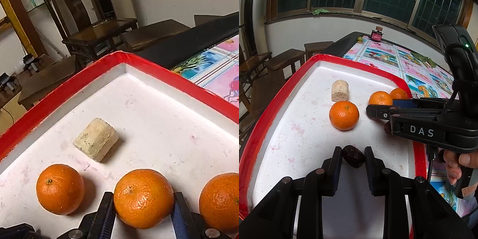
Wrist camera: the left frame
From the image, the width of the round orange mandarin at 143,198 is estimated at 35 millimetres.
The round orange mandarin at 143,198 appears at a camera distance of 100 millimetres.
